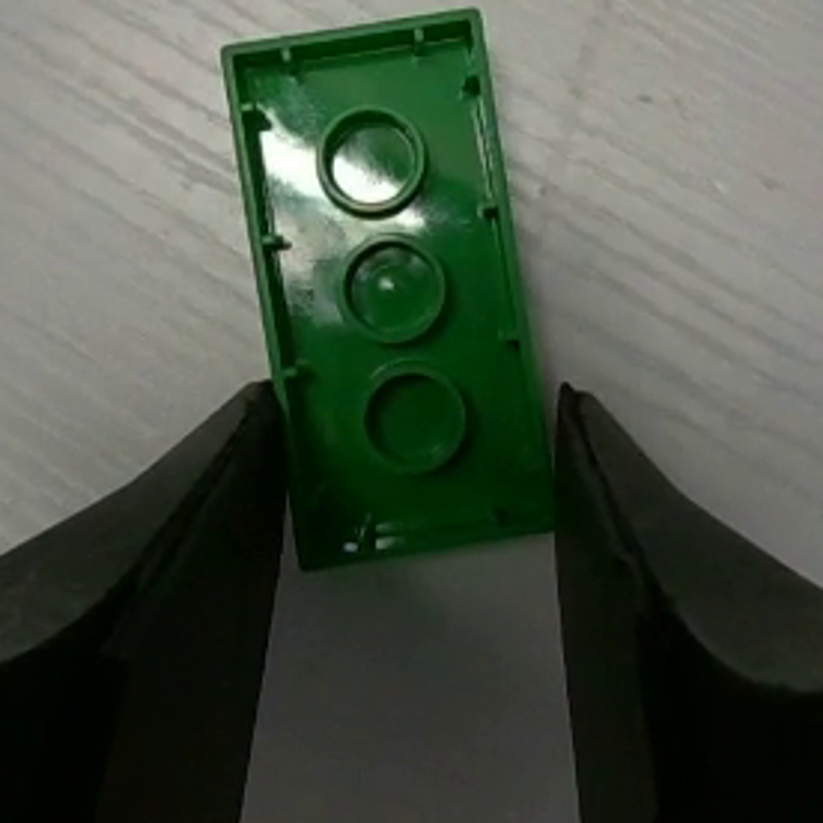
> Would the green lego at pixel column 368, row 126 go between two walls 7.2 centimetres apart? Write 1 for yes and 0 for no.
1
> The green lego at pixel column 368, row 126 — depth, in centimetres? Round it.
Approximately 14 centimetres.
